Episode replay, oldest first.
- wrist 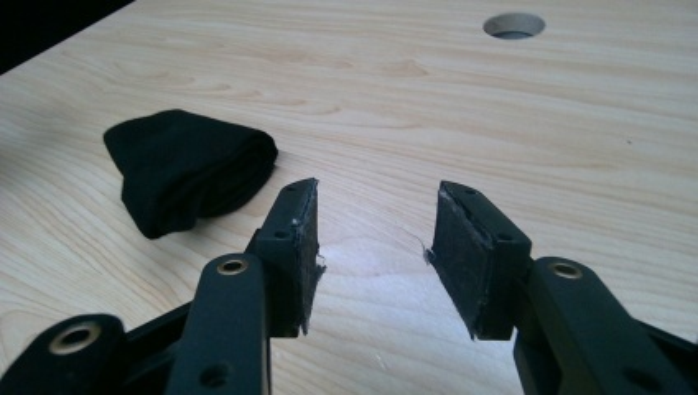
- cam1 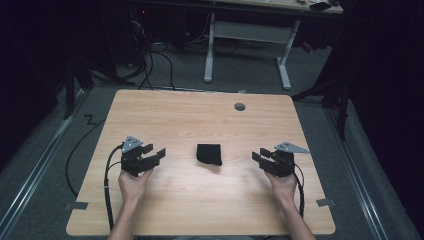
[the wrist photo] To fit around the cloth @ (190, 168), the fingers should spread 87 mm.
